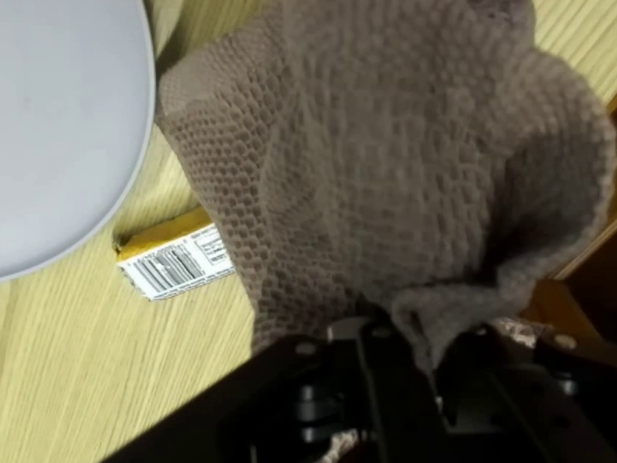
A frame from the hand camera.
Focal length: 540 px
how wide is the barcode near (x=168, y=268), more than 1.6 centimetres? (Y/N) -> Y
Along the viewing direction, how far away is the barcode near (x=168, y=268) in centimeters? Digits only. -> 30
